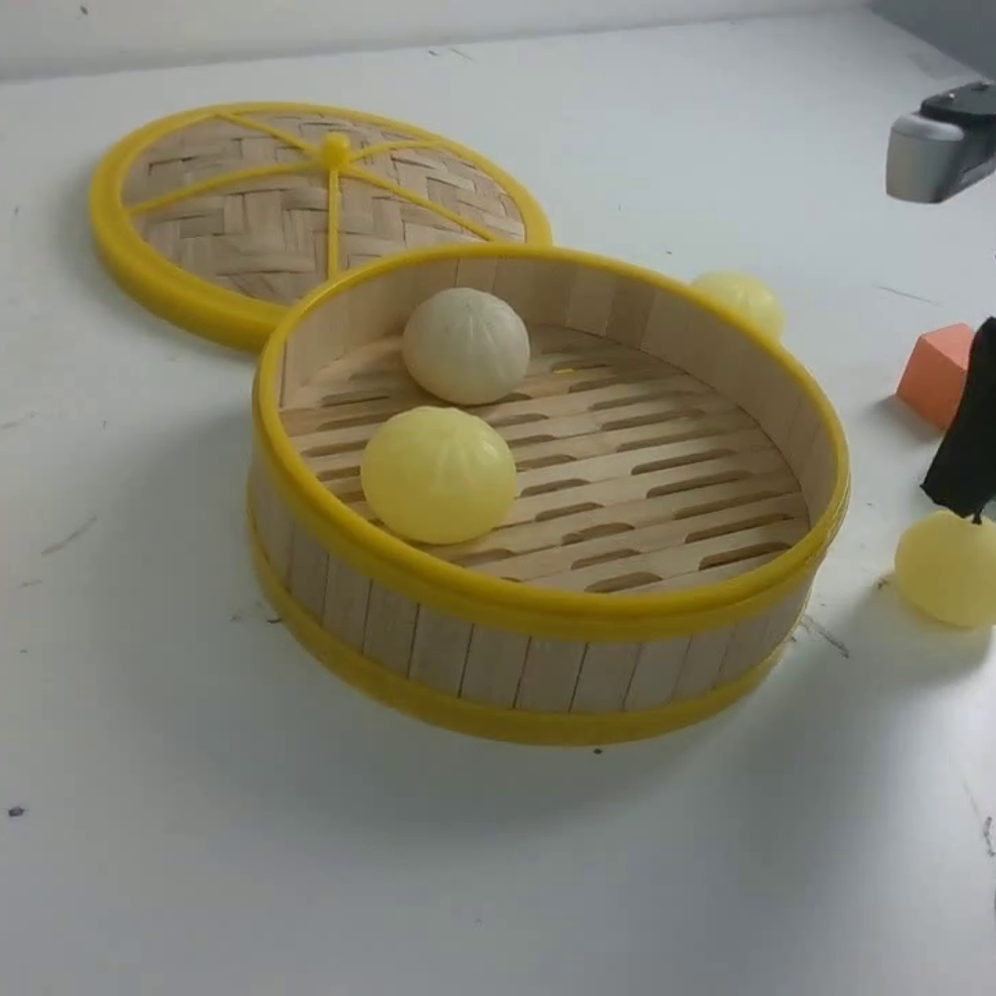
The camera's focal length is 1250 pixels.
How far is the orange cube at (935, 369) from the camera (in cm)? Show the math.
Real span: about 4.8 cm
Edges: (920, 416), (951, 326)
Span in pixels = sqrt((951 - 920)^2 + (416 - 326)^2) = 95 px
Depth = focal length * real span / span in pixels = 1250 * 4.8 / 95 = 63.2 cm
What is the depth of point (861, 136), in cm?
95.7
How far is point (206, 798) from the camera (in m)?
0.39
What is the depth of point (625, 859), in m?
0.40
